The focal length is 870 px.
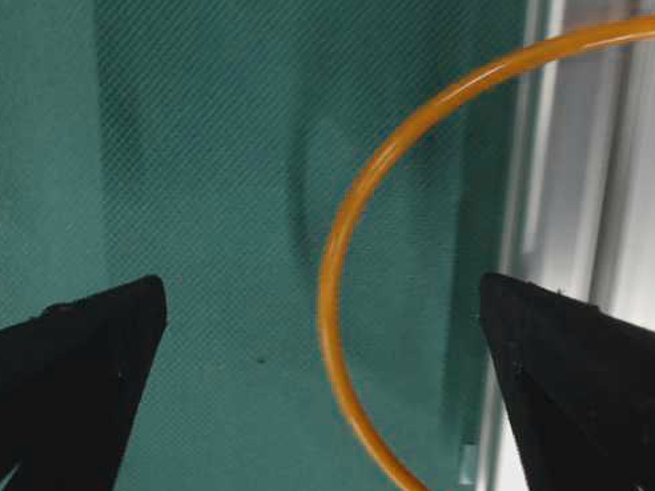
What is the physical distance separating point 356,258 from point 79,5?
8.4cm

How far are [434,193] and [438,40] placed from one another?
0.04 metres

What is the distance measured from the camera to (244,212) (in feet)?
0.67

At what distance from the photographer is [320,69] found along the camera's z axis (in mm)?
192

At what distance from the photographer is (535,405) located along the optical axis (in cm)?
13.4

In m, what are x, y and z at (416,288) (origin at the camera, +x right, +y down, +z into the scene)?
(0.021, 0.010, 0.209)

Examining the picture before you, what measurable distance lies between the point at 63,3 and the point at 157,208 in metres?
0.05

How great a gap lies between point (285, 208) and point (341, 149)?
0.02 metres

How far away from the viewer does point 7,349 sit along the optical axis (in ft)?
0.34

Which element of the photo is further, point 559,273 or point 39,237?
point 39,237

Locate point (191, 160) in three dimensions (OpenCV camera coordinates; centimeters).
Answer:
(-3.1, -2.0, 20.0)

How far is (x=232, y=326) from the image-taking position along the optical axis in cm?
21.5

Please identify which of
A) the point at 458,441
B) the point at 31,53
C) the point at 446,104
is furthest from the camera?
the point at 458,441

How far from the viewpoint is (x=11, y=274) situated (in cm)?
21.2

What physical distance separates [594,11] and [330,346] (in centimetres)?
8.5

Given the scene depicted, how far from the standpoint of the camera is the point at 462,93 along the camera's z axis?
16.9cm

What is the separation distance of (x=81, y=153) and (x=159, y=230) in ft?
0.08

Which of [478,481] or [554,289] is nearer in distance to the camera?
[554,289]

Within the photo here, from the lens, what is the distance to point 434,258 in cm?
20.6

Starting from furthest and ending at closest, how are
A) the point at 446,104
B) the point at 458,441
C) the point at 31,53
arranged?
1. the point at 458,441
2. the point at 31,53
3. the point at 446,104

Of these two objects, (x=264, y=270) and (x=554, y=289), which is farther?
(x=264, y=270)

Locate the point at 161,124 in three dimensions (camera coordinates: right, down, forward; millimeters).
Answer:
(-38, -28, 197)

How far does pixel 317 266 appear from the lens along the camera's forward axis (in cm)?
20.8
